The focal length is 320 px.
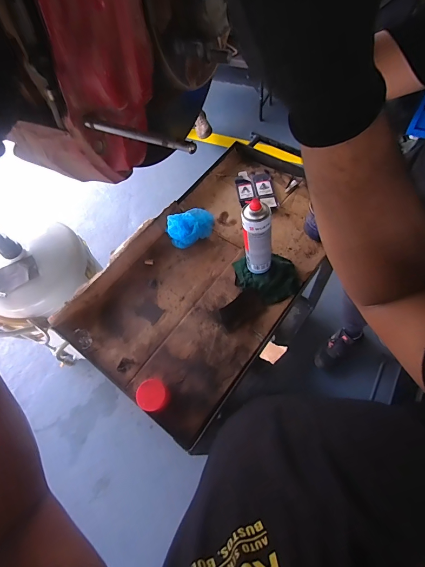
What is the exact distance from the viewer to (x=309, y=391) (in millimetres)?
1455

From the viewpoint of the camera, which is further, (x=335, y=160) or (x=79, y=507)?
(x=79, y=507)

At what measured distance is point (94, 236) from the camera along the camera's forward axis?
203.1cm

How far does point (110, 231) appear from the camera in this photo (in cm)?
205.5

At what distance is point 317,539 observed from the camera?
0.695 feet

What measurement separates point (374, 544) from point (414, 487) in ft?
0.17

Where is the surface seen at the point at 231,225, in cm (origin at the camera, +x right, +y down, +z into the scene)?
(5.7, -17.0, 94.8)

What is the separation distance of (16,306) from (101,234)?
3.430 feet

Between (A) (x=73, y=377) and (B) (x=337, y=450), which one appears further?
(A) (x=73, y=377)

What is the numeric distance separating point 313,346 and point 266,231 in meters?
1.00

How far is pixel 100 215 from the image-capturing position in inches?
83.98

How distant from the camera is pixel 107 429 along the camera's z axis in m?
1.49

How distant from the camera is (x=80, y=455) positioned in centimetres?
145.6

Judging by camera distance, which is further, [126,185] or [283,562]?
[126,185]

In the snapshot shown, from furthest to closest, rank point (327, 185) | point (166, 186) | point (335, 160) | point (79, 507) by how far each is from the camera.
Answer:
point (166, 186)
point (79, 507)
point (327, 185)
point (335, 160)

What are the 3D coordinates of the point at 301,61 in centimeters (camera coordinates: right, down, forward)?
(4.2, -10.6, 15.3)

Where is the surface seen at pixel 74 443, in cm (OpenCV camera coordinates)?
(-63.4, 73.6, 147.4)

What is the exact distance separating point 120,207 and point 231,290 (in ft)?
5.16

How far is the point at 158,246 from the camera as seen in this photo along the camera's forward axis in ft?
3.04

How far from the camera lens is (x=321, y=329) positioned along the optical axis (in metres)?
1.54

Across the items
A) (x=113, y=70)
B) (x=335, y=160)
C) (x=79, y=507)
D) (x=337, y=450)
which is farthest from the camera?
(x=79, y=507)

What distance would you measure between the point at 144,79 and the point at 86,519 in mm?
1704

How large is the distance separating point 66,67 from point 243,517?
0.34m
